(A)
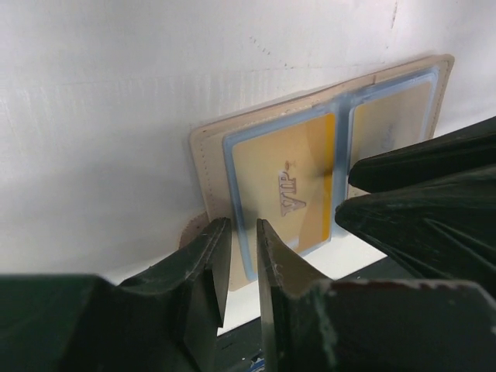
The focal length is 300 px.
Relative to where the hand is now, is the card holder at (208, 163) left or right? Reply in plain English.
My answer: left.
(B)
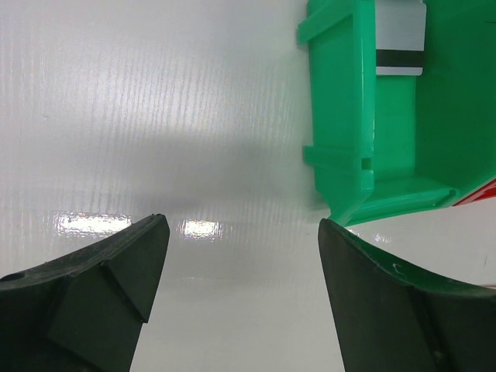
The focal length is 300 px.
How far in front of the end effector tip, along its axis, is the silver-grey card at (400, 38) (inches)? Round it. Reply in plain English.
Still 6 inches.
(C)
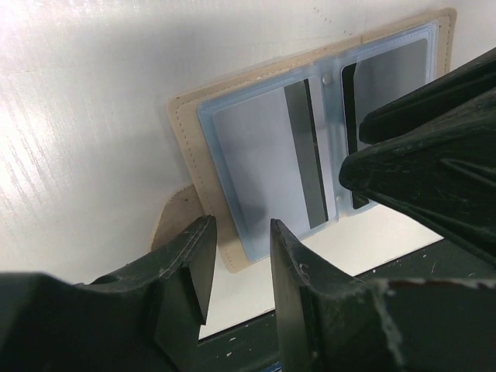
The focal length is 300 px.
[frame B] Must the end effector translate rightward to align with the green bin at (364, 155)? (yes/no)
Yes.
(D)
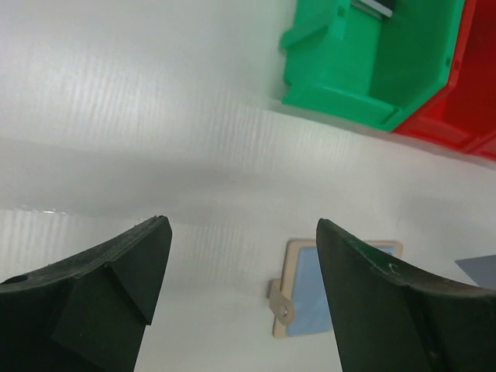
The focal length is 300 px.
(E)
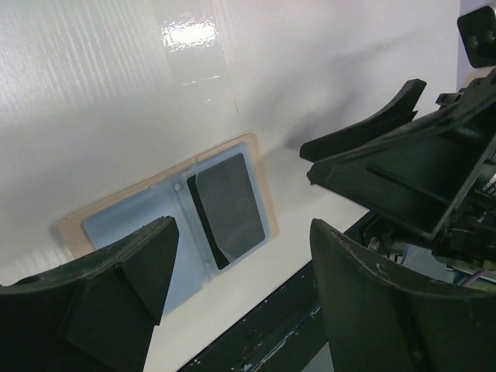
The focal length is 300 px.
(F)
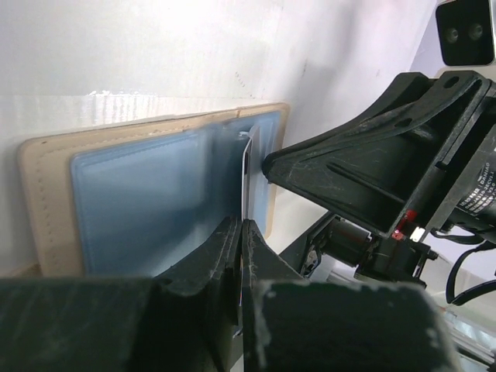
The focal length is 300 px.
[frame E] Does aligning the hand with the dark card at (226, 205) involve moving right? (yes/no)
No.
